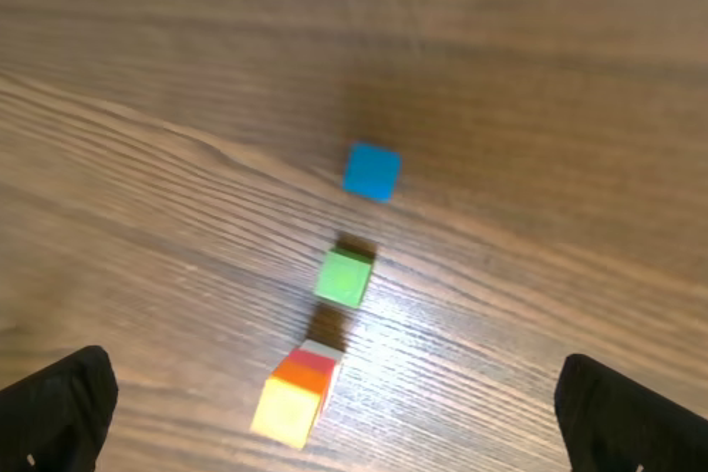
Query: Left or right: which lateral move takes the gripper away from the blue block at <373, 167>? Format: JSON
Result: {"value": "left"}
Query: Does a forward move of 0.08 m take the gripper's fingertips past the green cube at <344, 275>? Format: JSON
Result: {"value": false}
Query: Considering the location of the blue block at <373, 167>, what displacement along the camera's left/right, up/down and forward/back would the green cube at <344, 275> need to reach it? Give it in meters. Positive means right and up and forward. Format: JSON
Result: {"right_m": 0.015, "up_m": 0.059, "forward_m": -0.002}
